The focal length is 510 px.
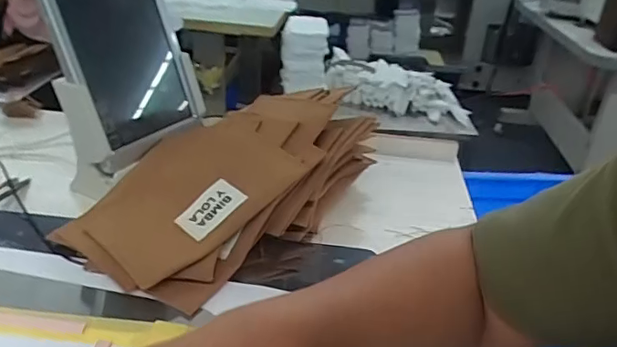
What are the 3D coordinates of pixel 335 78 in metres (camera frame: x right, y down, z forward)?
(0.095, -0.333, 1.802)

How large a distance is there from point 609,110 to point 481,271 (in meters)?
1.871

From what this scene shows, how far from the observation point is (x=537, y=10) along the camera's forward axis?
2600 millimetres

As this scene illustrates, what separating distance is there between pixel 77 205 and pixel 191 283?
235 millimetres

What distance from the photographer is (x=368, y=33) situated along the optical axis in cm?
271.4

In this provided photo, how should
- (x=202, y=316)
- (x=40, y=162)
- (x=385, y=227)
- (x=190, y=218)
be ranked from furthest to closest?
(x=40, y=162)
(x=385, y=227)
(x=190, y=218)
(x=202, y=316)

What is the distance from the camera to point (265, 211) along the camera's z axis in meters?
0.454

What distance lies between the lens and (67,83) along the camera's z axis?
0.505 metres

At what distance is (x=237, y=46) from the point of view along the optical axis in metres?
2.695

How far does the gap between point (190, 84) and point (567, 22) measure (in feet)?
6.310

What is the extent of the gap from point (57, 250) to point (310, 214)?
0.771ft

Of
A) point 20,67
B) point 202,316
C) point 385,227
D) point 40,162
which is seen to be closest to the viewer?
point 202,316

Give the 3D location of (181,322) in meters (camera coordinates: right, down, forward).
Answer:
(-0.096, 0.112, 0.384)

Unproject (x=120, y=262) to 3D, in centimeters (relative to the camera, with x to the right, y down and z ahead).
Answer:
(-15.5, 7.4, 42.2)

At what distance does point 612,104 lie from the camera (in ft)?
6.212

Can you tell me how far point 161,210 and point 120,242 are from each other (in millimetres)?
46

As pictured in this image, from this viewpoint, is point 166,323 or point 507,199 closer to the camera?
point 166,323

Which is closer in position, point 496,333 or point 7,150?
point 496,333

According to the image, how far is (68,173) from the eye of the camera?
599 mm

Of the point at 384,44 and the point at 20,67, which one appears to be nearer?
the point at 20,67

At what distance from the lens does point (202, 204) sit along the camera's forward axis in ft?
1.521

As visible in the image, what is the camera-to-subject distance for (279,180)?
46.5 cm

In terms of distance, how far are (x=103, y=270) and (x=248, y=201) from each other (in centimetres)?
13.3
